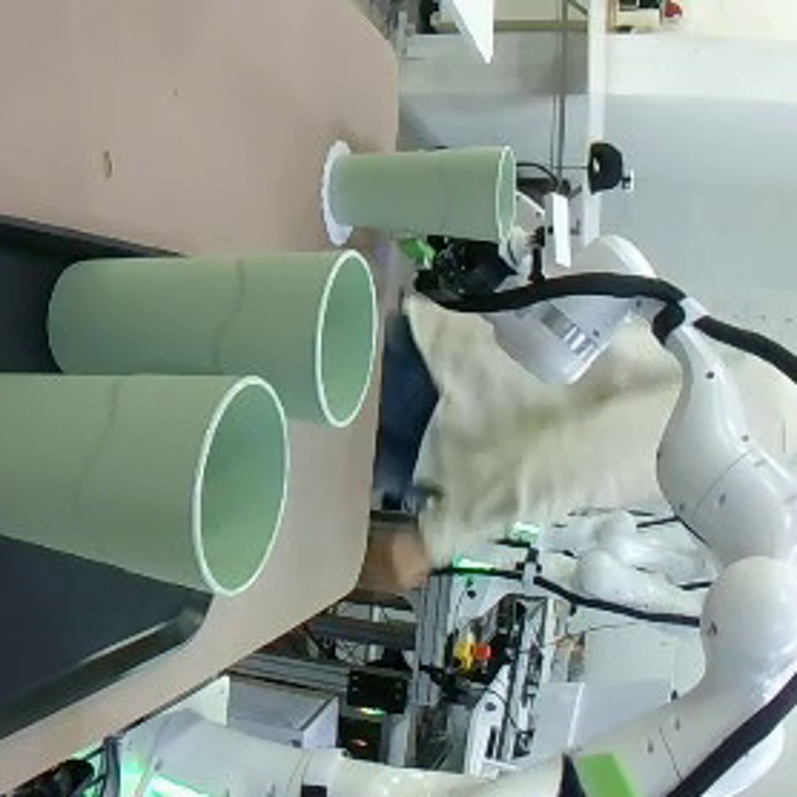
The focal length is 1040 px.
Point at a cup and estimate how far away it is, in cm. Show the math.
Location: (150, 477)
Edge pixels: (91, 558), (94, 377)
Span in the image = √((94 − 91)² + (558 − 377)²) = 181 px
True span ≈ 7.1 cm
Depth = focal length × true span ÷ span in the image = 1040 × 7.1 ÷ 181 = 40.8 cm
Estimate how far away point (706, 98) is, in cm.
365.0
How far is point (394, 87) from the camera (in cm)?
108.1
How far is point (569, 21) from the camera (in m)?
3.897
